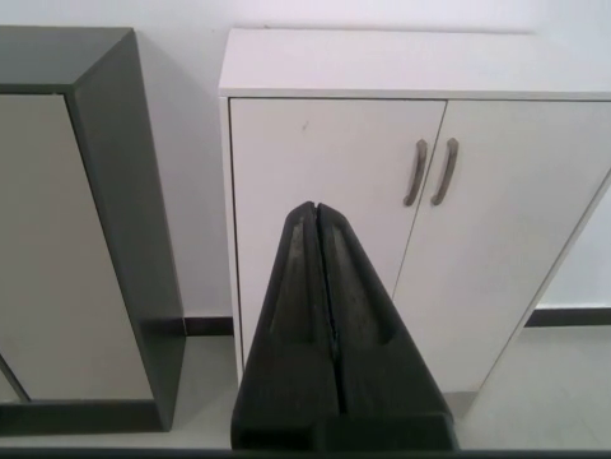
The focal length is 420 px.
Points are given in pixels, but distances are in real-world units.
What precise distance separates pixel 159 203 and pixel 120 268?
224 millimetres

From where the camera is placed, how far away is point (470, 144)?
1.660 feet

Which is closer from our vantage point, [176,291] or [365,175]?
[365,175]

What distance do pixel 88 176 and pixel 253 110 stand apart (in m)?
0.21

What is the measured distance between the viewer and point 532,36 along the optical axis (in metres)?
0.72

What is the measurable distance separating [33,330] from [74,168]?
1.072 ft

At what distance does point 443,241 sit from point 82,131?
47.3 centimetres

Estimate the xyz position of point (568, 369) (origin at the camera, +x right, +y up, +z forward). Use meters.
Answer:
(0.630, -0.336, 1.055)

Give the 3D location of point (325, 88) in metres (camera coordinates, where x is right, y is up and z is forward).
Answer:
(0.019, 0.147, 0.449)

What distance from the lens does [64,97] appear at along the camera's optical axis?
16.93 inches

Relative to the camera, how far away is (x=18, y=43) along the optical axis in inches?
21.25

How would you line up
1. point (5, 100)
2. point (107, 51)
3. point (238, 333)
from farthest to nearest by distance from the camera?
point (238, 333) > point (107, 51) > point (5, 100)

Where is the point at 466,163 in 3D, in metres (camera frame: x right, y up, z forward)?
(0.191, 0.078, 0.522)

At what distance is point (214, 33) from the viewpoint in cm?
65.4

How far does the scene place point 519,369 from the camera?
1.04 meters

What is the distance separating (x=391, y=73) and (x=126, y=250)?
0.43m

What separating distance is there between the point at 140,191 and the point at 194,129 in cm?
15.5

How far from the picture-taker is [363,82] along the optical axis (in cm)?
46.8

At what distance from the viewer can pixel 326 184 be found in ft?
1.71

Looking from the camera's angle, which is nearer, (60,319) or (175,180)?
(60,319)

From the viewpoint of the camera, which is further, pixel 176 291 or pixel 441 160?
pixel 176 291

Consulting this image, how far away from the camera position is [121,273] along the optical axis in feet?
1.92

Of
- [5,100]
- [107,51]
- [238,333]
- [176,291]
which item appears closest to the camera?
[5,100]
